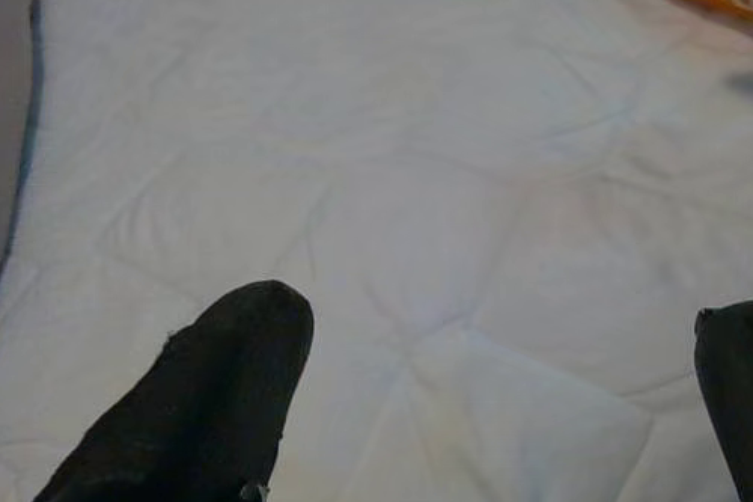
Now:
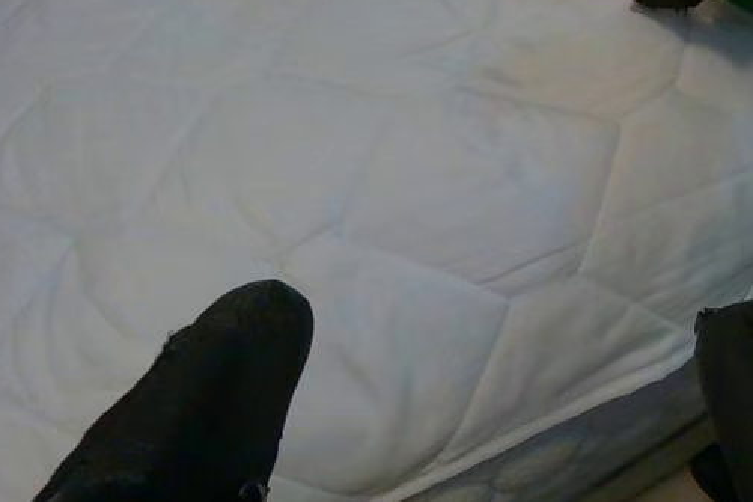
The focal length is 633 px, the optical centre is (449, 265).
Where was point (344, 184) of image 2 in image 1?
[477, 273]
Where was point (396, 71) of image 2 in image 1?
[536, 155]
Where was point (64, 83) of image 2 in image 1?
[199, 145]
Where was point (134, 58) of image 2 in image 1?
[269, 124]
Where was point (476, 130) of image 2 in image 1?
[622, 224]
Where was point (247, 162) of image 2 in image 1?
[377, 240]
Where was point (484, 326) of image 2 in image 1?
[623, 444]
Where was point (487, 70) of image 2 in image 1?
[634, 159]
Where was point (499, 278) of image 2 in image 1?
[643, 391]
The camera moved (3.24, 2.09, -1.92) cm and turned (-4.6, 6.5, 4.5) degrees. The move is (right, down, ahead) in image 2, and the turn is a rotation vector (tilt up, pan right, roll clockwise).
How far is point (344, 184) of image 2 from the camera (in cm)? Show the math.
Same point in image 1: (477, 273)
Lens distortion: small
Corrected for the turn = (477, 273) rotated by (4.6, -6.5, -4.5) degrees = (404, 223)
Shift in x = 404 - 344 = 60 px
Pixels from centre = 404 - 449 = -45 px
Depth = (focal length * move right - pixels from centre * move ahead) / shift = (633 * 3.24 - (-45) * (-1.92)) / 60 = (2050.92 - 86.4) / 60 = 1964.52 / 60 = 32.7 cm
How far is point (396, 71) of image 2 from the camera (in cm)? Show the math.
Same point in image 1: (536, 155)
Lens distortion: small
Corrected for the turn = (536, 155) rotated by (4.6, -6.5, -4.5) degrees = (454, 99)
Shift in x = 454 - 396 = 58 px
Pixels from centre = 454 - 449 = 5 px
Depth = (focal length * move right - pixels from centre * move ahead) / shift = (633 * 3.24 - 5 * (-1.92)) / 58 = (2050.92 - (-9.6)) / 58 = 2060.52 / 58 = 35.5 cm
